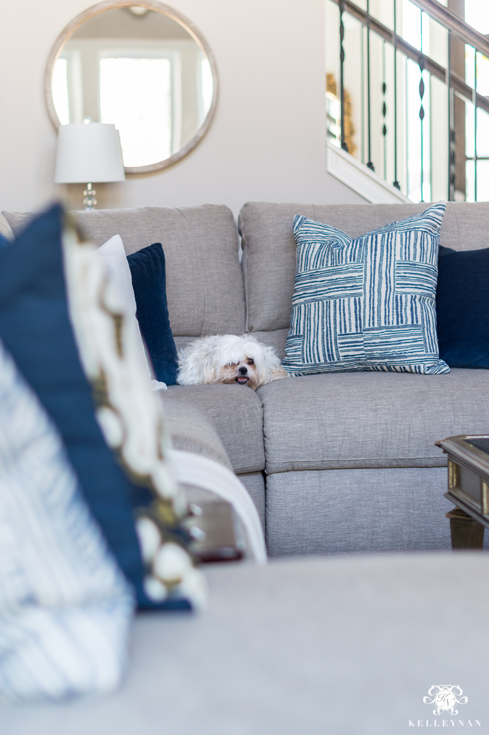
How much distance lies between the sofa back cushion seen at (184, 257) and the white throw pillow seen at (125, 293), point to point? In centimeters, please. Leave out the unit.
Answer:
42.9
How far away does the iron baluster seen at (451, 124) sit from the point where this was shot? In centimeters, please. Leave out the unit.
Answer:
447.9
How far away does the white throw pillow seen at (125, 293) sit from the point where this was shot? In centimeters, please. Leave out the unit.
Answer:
273.5
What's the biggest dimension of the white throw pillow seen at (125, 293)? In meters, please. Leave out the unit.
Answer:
0.440
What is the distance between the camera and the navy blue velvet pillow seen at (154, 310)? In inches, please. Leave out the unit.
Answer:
113.0
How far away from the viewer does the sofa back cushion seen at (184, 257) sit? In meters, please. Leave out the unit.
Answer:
3.114
